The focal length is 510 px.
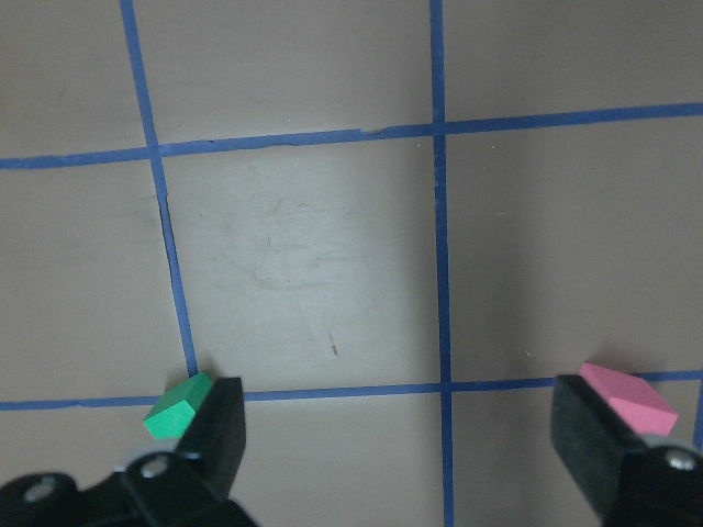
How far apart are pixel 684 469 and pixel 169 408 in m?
0.428

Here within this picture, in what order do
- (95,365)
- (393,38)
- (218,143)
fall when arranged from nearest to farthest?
(393,38) → (218,143) → (95,365)

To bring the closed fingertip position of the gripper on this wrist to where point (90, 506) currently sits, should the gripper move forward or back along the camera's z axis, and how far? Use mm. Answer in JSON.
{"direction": "back", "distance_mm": 63}

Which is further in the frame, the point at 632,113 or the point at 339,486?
the point at 339,486

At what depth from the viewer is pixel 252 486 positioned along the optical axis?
53.1cm

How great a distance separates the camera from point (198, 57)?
411 mm

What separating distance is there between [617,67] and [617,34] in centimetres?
2.4

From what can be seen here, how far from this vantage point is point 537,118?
0.415 metres

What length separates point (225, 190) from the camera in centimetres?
44.2

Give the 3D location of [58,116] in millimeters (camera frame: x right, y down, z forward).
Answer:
(-253, -122, 429)

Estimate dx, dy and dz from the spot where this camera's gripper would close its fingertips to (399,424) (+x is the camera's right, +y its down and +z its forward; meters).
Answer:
(0.027, 0.120, 0.343)

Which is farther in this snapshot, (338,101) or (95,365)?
(95,365)

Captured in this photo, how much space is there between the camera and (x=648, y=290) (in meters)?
0.453

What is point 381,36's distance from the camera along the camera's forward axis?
15.81 inches

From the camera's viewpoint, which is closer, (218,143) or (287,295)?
(218,143)

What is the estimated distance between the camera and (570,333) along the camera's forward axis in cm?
46.8

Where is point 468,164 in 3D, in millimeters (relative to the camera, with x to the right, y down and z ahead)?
(90, -81, 428)

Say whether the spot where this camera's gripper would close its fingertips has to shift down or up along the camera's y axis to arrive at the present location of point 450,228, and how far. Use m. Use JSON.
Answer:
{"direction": "up", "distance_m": 0.067}

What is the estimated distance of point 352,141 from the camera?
1.397 ft

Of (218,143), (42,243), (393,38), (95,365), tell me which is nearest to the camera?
(393,38)

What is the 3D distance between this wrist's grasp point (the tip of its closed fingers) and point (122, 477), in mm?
84

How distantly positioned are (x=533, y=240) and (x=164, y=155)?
32.4cm

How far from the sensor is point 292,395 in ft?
1.633

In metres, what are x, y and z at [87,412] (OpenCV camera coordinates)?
(-0.273, 0.150, 0.512)

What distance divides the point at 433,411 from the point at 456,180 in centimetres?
22.3

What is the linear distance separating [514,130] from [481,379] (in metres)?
0.228

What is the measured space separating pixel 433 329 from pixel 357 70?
23.4 centimetres
